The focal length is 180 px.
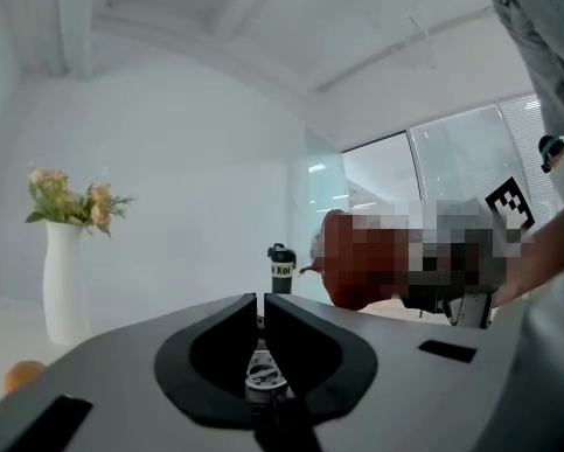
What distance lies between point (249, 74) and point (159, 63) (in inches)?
36.19

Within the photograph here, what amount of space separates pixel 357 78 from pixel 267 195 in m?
2.112

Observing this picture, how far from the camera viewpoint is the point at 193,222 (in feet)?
3.165

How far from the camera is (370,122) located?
185.6 centimetres

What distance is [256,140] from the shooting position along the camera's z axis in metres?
1.313

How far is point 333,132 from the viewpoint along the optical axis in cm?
217.8

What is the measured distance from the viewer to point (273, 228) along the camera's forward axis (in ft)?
4.489

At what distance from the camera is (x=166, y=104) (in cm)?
84.1

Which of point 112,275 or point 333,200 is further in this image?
point 333,200

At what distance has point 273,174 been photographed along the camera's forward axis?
140.2cm

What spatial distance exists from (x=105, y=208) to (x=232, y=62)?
6.151 ft

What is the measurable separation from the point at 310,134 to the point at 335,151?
19.55 inches

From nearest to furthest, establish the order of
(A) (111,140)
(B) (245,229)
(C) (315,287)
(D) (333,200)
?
(A) (111,140) < (B) (245,229) < (C) (315,287) < (D) (333,200)

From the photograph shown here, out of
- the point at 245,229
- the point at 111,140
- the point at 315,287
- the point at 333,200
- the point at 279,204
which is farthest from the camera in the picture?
the point at 333,200

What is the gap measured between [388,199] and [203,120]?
6.985 ft

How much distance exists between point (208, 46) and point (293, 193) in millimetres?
1659

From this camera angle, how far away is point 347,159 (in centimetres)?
223.6

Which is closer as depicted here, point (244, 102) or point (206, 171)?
point (206, 171)

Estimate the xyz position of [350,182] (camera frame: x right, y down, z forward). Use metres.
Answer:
(0.935, -0.565, 2.282)

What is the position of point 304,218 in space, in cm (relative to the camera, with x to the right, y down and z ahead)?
(20.2, -6.2, 160.7)

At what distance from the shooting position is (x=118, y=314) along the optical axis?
641mm

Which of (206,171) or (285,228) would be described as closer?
(206,171)

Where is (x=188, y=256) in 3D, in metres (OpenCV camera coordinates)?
(-0.535, 0.186, 0.935)
